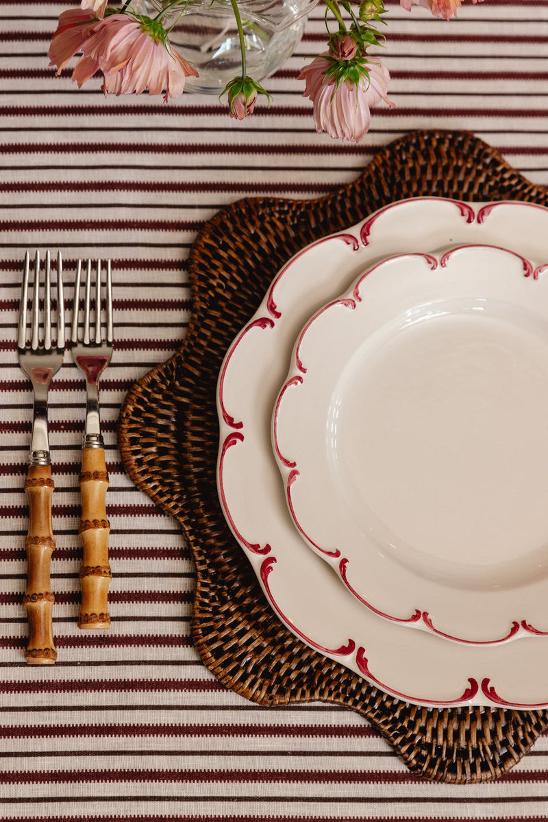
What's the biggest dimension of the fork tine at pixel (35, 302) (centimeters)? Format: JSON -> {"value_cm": 5.6}
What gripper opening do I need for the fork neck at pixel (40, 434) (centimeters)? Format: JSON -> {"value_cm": 0.8}
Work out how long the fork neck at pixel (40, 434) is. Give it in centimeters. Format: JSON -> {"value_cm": 3.6}
